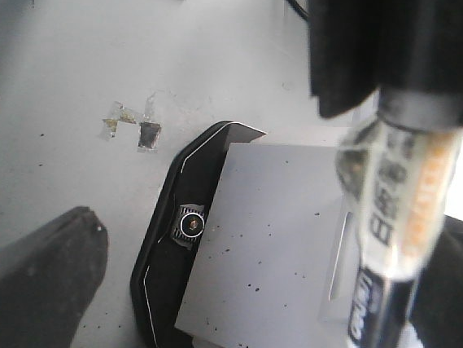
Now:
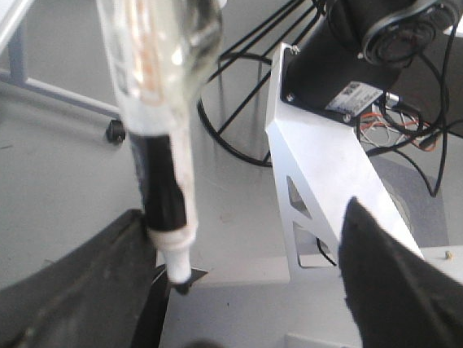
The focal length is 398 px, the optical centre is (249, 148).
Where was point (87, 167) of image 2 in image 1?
[154, 15]
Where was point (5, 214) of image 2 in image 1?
[78, 53]
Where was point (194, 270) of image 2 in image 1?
[253, 130]
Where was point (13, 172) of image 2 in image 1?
[83, 11]
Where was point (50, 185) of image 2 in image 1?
[118, 29]
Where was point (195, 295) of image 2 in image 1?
[254, 151]
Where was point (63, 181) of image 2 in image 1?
[131, 27]
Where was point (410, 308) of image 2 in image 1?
on the gripper
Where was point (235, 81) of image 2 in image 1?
out of view
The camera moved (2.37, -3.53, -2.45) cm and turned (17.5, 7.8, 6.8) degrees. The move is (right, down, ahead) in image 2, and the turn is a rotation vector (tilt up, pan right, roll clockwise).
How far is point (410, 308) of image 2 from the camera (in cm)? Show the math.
In image 1: it moves with the camera, so can't triangulate
Depth ≈ 8.1 cm
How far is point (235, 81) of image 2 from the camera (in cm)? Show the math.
In image 1: out of view, so can't triangulate
Depth ≈ 152.9 cm
